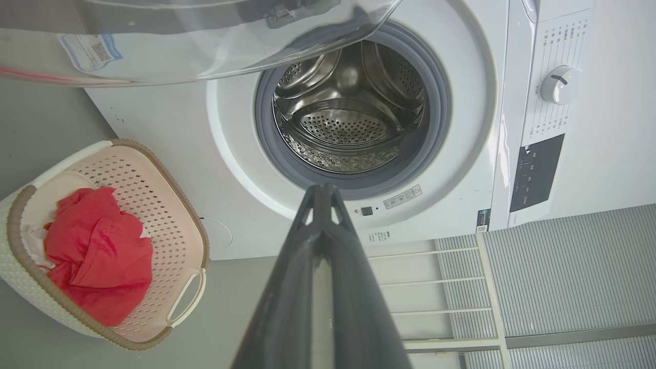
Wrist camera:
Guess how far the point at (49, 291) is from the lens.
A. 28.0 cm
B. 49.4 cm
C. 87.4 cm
A. 28.0 cm

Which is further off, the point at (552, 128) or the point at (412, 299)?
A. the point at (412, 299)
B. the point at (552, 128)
A. the point at (412, 299)

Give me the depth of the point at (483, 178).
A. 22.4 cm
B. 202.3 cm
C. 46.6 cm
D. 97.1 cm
C. 46.6 cm

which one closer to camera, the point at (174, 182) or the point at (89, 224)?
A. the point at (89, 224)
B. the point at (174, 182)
A. the point at (89, 224)

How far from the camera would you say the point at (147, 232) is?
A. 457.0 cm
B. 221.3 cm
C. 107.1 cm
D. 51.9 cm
D. 51.9 cm

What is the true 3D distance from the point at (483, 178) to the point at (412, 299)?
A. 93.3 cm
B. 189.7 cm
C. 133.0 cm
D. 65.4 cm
C. 133.0 cm

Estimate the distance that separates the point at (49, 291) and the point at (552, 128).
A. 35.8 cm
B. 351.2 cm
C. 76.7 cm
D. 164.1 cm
C. 76.7 cm

